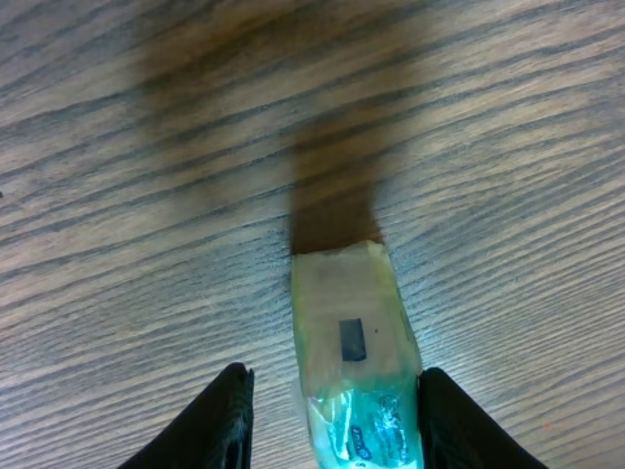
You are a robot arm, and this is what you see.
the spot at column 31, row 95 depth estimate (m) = 0.101
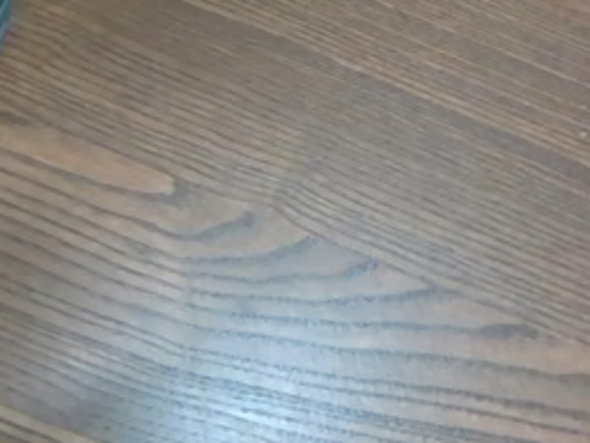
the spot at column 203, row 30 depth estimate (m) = 0.366
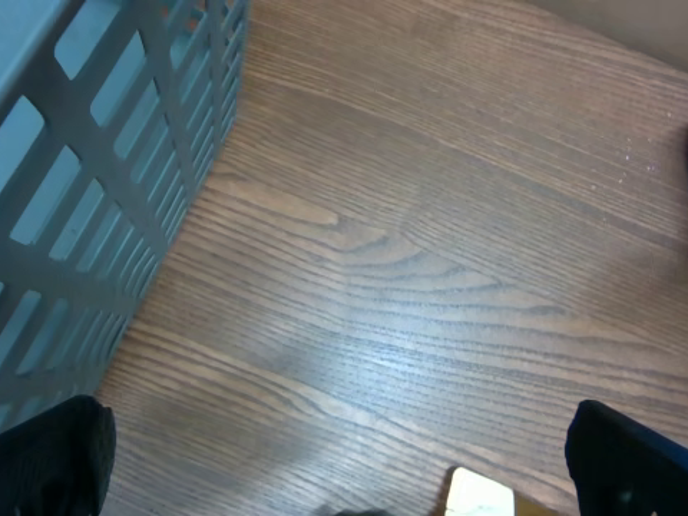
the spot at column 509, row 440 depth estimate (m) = 0.332
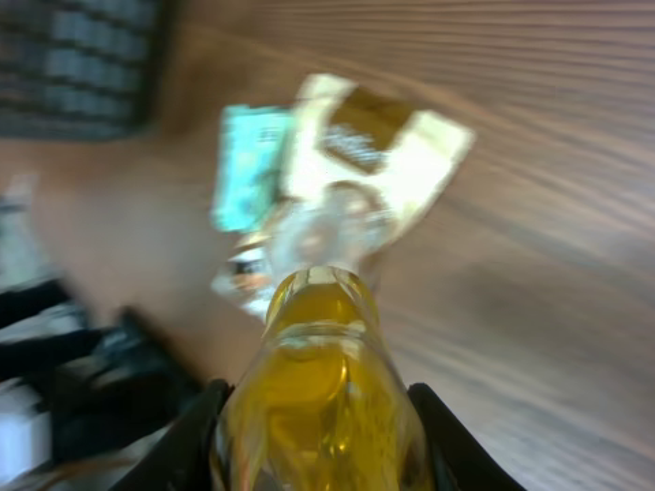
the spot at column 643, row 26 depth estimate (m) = 0.255
